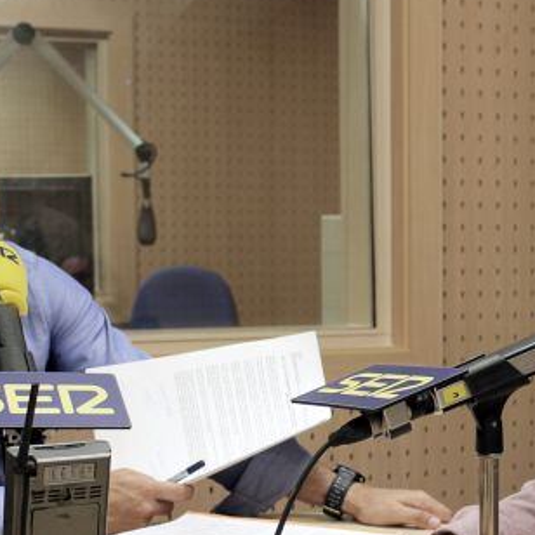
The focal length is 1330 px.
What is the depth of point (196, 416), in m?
1.725
